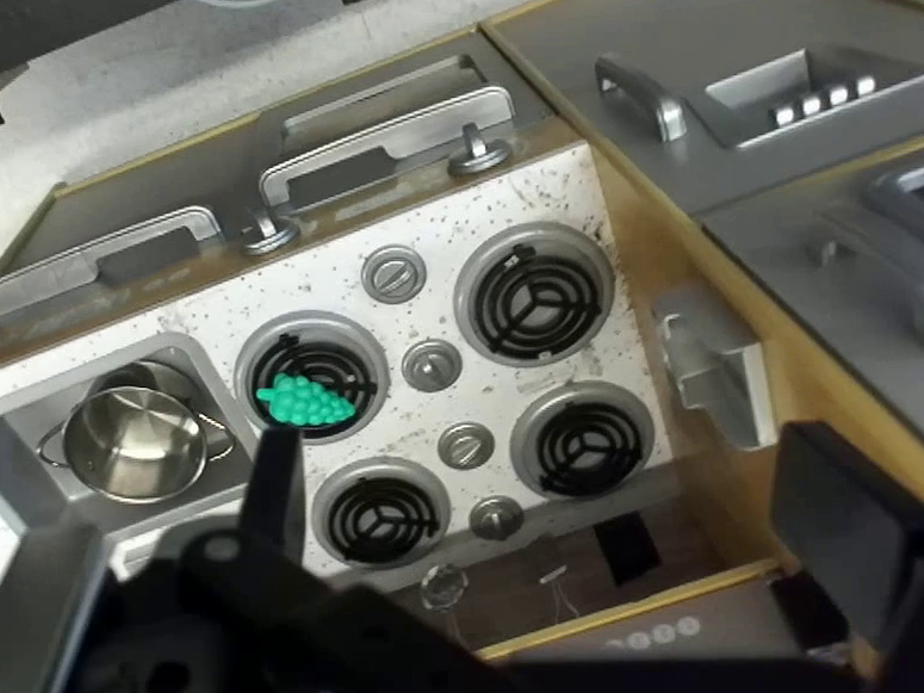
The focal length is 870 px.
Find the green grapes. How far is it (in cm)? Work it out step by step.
Pixel: (304, 398)
Edges: (255, 393), (355, 412)
Apparent span = √((355 - 255)² + (412 - 393)²) = 102 px
Physical span ≈ 8.5 cm
Distance = focal length · physical span / apparent span = 870 · 8.5 / 102 = 72.5 cm
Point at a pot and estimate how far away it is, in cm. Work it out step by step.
Pixel: (135, 443)
Edges: (74, 409), (197, 480)
Apparent span = √((197 - 74)² + (480 - 409)²) = 142 px
Physical span ≈ 12.8 cm
Distance = focal length · physical span / apparent span = 870 · 12.8 / 142 = 78.4 cm
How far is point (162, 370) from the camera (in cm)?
75.9
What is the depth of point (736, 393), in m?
0.47
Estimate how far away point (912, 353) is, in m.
0.37
